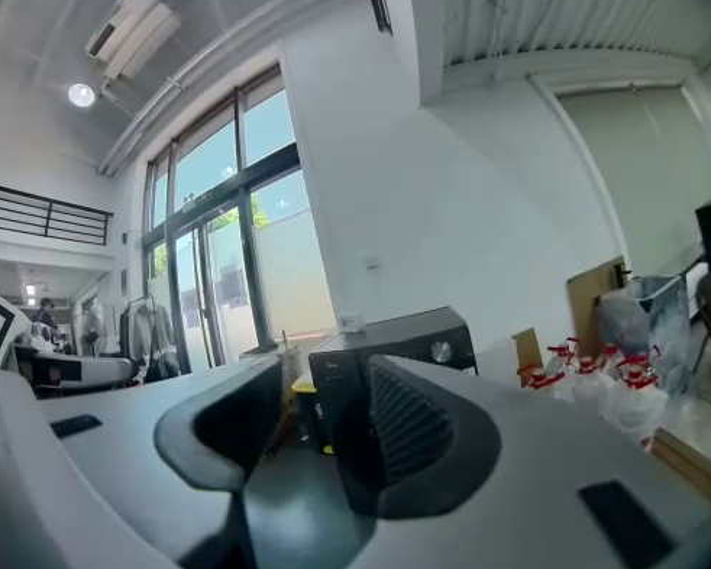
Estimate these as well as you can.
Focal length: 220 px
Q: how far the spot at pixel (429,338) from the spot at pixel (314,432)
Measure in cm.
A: 118
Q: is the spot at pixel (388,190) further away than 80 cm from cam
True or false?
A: true
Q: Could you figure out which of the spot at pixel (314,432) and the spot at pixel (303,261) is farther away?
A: spot at pixel (303,261)
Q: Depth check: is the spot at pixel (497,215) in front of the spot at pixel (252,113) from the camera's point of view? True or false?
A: true
